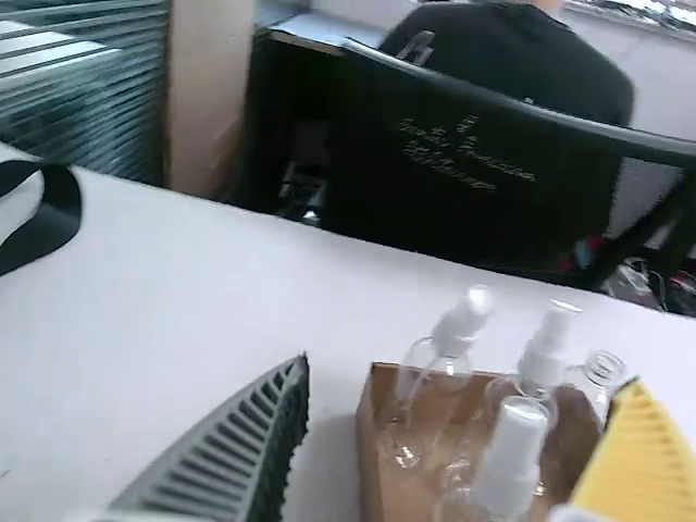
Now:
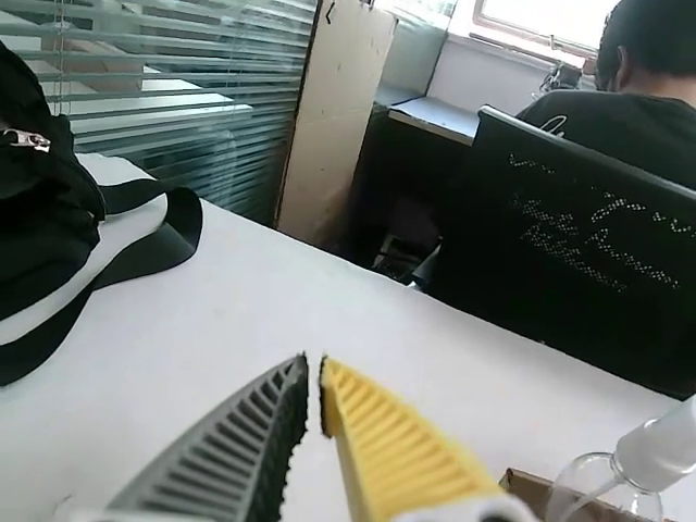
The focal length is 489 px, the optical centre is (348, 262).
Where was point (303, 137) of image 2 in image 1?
[178, 76]
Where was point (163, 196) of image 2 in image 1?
[38, 173]
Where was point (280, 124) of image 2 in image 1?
[153, 64]
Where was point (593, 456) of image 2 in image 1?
[423, 340]
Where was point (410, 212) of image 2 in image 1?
[307, 137]
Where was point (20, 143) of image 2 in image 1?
out of view
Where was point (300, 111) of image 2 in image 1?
[173, 49]
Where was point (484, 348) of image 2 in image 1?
[369, 265]
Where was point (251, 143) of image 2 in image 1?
[126, 89]
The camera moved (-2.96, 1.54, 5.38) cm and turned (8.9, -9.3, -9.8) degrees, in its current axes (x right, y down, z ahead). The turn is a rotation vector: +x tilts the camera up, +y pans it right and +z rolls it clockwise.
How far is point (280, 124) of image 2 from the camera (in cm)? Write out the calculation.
Same point in image 1: (153, 64)
Lens distortion: small
Corrected for the turn = (153, 64) rotated by (-8.9, 9.3, 9.8) degrees = (274, 133)
Disparity in y = 133 - 124 = 9 px, too small to triangulate
Depth by eye ~ 118.4 cm
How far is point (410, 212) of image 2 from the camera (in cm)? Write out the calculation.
Same point in image 1: (307, 137)
Lens distortion: small
Corrected for the turn = (307, 137) rotated by (-8.9, 9.3, 9.8) degrees = (401, 217)
Disparity in x = 401 - 410 = -9 px, too small to triangulate
Depth by eye ~ 204.4 cm
